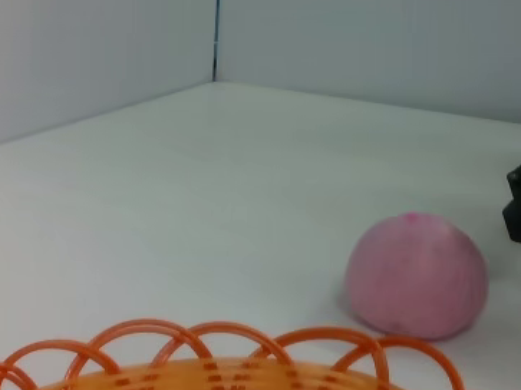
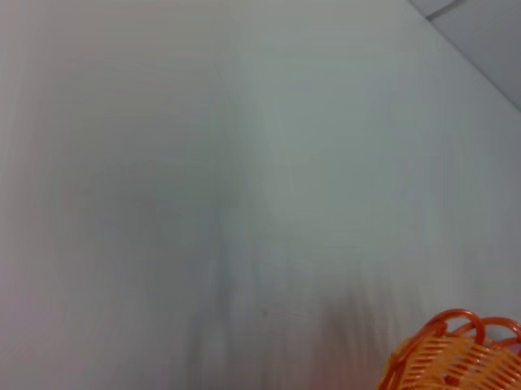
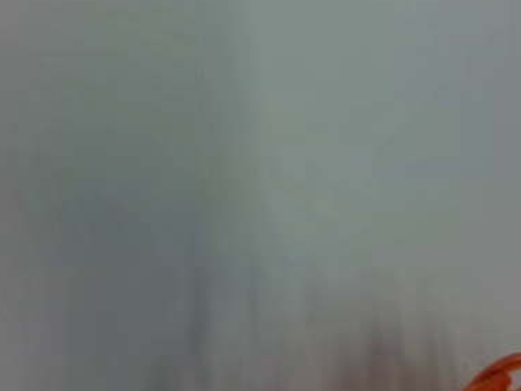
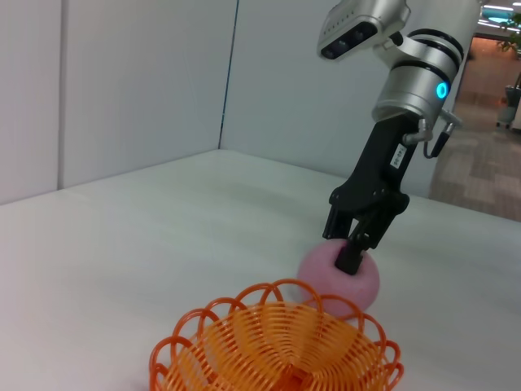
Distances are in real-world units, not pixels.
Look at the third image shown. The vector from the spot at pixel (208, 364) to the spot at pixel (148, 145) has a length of 2.0 in.
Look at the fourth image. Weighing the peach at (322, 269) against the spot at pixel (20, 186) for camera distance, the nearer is the peach at (322, 269).
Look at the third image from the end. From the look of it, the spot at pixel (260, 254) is 8.4 in from the camera.
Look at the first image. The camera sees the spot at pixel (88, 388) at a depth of 10.7 in.
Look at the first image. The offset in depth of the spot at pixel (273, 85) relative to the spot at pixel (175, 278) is 16.4 in.
